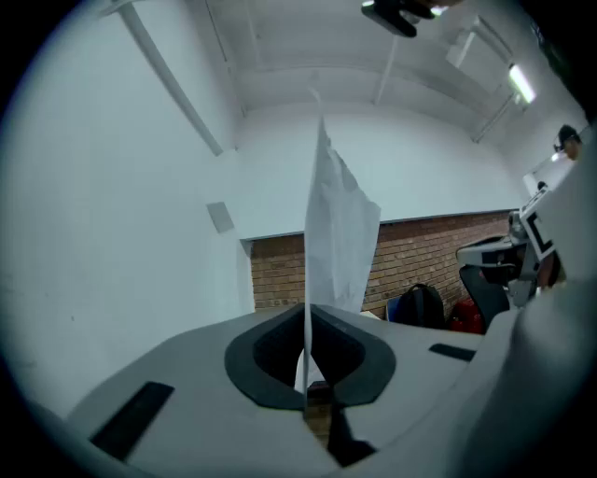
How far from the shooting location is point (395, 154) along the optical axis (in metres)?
1.08

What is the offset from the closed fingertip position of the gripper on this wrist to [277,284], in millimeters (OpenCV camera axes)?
(-186, 303, 947)

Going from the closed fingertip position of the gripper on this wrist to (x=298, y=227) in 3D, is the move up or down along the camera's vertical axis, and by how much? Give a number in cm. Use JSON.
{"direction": "up", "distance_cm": 13.3}

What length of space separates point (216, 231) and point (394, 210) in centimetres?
135.4

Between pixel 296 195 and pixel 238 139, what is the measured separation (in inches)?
37.73

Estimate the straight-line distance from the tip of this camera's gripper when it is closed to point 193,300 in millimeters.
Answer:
821

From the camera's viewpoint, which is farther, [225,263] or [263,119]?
[263,119]

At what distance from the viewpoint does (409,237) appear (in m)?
1.06

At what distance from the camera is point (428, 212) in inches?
37.34

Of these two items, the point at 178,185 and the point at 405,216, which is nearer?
the point at 178,185

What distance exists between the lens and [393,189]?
1.00 metres

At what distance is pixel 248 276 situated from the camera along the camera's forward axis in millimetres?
1042

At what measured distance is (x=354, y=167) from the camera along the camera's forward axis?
106.7 centimetres

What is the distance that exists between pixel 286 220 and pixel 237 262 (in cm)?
46.1

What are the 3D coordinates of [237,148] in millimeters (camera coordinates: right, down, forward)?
(-626, -891, 1194)

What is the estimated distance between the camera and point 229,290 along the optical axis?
86.5cm

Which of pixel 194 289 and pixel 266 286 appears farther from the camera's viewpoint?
pixel 266 286

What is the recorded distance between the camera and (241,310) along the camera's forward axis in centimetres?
85.2

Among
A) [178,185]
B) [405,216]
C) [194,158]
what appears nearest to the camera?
[178,185]

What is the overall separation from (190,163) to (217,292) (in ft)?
2.83

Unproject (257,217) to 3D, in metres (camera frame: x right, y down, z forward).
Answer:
(-0.319, -0.154, 1.026)

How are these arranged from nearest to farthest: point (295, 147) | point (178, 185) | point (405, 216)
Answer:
point (178, 185)
point (405, 216)
point (295, 147)

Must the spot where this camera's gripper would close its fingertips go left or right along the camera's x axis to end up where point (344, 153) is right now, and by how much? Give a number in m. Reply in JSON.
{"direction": "right", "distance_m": 0.381}

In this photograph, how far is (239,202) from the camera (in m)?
1.06

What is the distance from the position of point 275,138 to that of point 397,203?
1.25 meters

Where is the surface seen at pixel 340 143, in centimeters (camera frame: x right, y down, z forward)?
(37.4, -88.2, 113.3)

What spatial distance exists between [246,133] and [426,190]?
6.118ft
